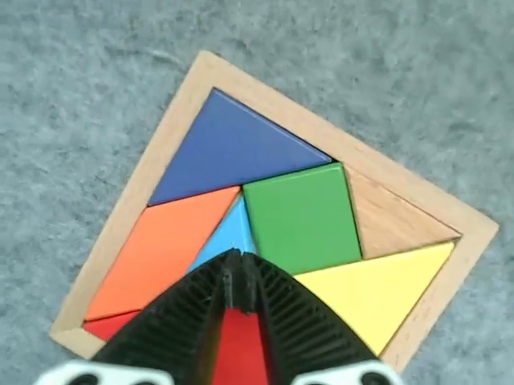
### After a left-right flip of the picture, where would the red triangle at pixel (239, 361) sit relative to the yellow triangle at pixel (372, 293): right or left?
Right.

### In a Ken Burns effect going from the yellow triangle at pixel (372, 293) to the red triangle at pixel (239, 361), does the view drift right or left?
Left.

